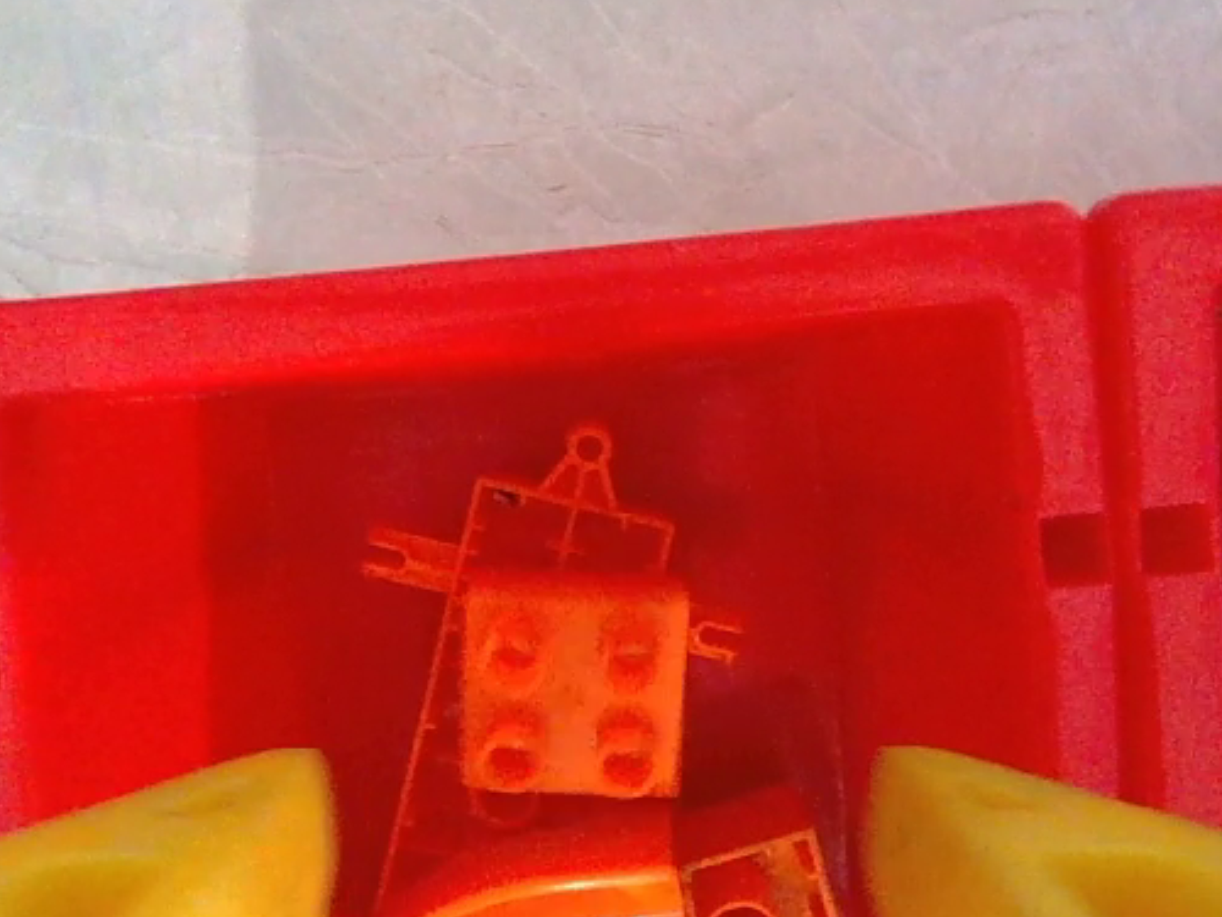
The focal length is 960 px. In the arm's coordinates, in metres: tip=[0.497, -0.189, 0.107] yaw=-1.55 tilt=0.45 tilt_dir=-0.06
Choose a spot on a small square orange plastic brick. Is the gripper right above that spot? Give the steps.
Small square orange plastic brick: at (573, 661)
Spot straight below the gripper: (583, 682)
Offset right in the picture ≈ -0.002 m
Offset up in the picture ≈ 0.003 m
Picture right, in the arm's axes = (cos(yaw), sin(yaw)) = (cos(-1.55), sin(-1.55)) = (0.021, -1.000)
Picture up, in the arm's axes = (-sin(yaw), cos(yaw)) = (1.000, 0.021)
Move = offset right * picture right + offset up * picture up = -0.002 * (0.021, -1.000) + 0.003 * (1.000, 0.021) = (0.003, 0.002) m
New position = tip + move = (0.497, -0.189) + (0.003, 0.002) = (0.500, -0.187) m
Length of the move = sqrt(0.003^2 + 0.002^2) = 0.004 m
Lined up (within 0.02 m)? 0.004 < 0.02, so yes
